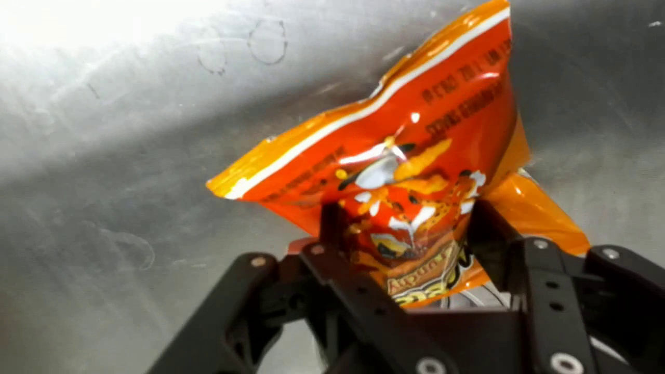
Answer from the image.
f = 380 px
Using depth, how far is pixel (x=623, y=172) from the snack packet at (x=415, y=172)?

Approximately 116 mm.

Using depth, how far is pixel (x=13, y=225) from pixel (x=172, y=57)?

Approximately 119 mm.

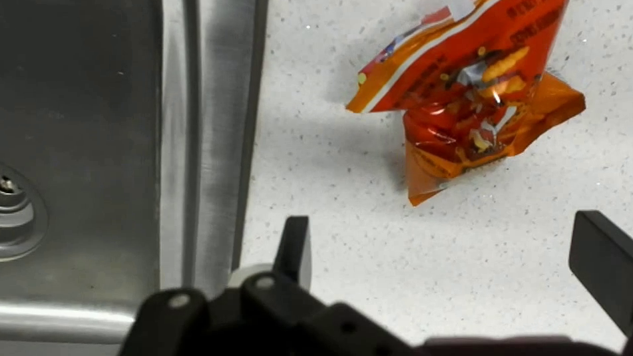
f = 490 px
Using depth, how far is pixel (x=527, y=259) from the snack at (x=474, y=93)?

Approximately 191 mm.

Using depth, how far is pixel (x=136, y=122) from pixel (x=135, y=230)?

Approximately 113 mm.

